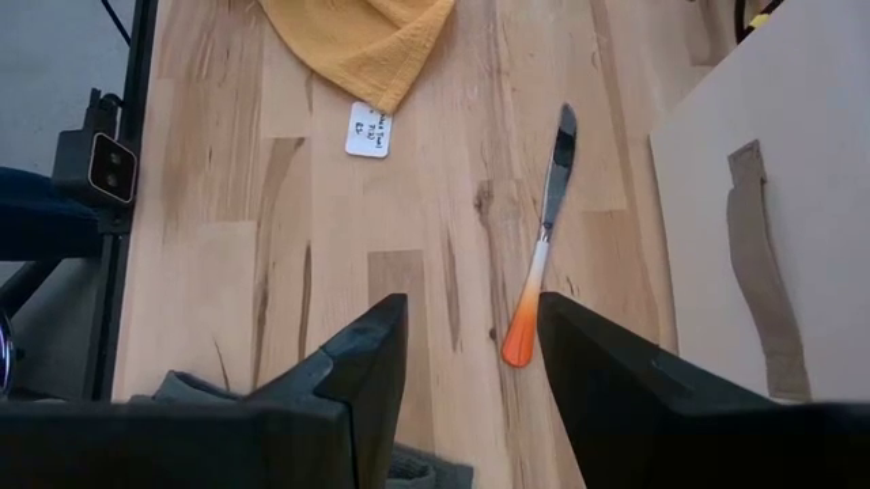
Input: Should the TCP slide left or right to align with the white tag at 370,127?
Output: Hmm, left.
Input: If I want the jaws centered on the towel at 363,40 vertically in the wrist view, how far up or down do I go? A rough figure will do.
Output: Just 3 inches up.
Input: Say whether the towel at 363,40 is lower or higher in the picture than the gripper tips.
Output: In the picture, the towel at 363,40 appears higher than the gripper tips.
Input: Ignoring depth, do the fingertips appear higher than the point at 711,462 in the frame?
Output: Yes.
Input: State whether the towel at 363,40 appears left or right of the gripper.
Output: Easy: left.
